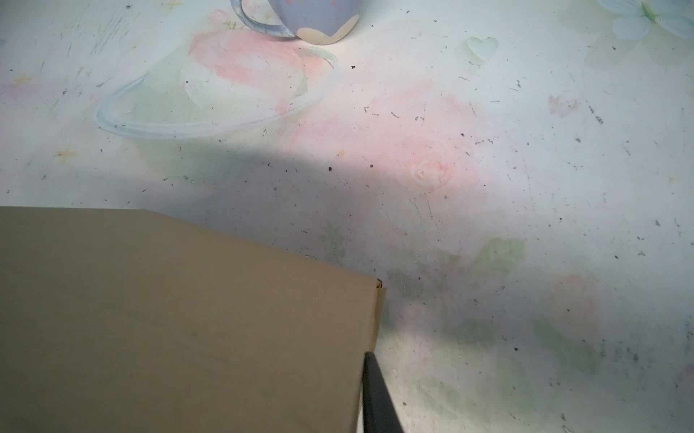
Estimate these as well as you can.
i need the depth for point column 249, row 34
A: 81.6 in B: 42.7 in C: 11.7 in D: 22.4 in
C
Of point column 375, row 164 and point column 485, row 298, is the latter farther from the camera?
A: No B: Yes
A
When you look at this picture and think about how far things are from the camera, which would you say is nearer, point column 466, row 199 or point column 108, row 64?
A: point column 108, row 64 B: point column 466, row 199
B
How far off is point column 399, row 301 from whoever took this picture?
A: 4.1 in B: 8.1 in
B
